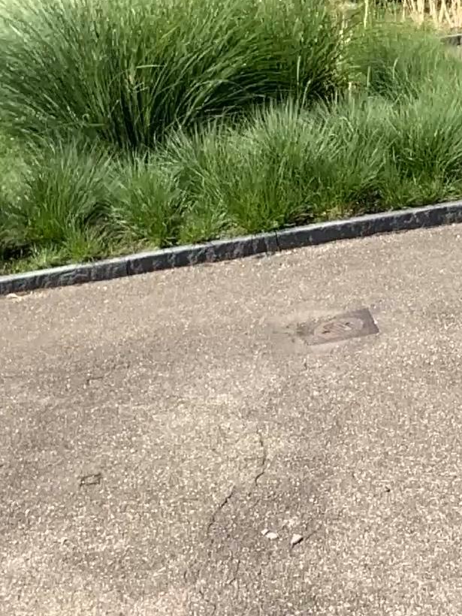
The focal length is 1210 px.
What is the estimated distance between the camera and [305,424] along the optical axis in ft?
11.7

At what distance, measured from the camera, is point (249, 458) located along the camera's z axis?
11.2ft

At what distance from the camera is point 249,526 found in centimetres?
306

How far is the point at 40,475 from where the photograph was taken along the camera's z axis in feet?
11.5

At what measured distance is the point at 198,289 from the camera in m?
5.00

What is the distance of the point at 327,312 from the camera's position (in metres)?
4.45
